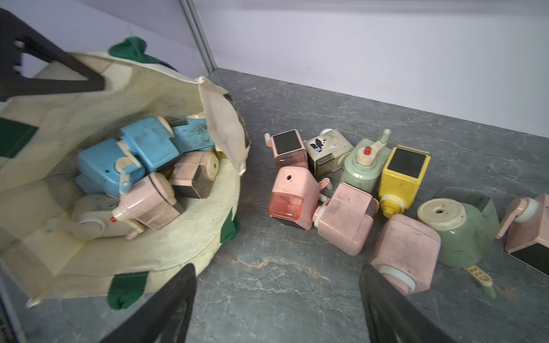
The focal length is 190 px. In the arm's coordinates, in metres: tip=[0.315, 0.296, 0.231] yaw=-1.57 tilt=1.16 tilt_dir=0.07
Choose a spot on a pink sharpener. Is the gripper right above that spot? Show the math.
Pink sharpener: pixel (406, 247)
Where the gripper would land: (301, 316)
Error right in the picture ≈ 0.126 m
Error up in the picture ≈ 0.054 m
Picture right, in the arm's axes = (cos(yaw), sin(yaw)) = (cos(-1.57), sin(-1.57)) = (0.001, -1.000)
Picture up, in the arm's axes = (-sin(yaw), cos(yaw)) = (1.000, 0.001)
Move = error right · picture right + error up · picture up = 0.126 · (0.001, -1.000) + 0.054 · (1.000, 0.001) = (0.054, -0.126) m
Target = tip + move = (0.315, 0.296) + (0.054, -0.126) = (0.369, 0.170) m
Distance to move = √(0.054² + (-0.126)²) = 0.137 m
Lined up (within 0.02 m)? 0.137 ≥ 0.02, so no
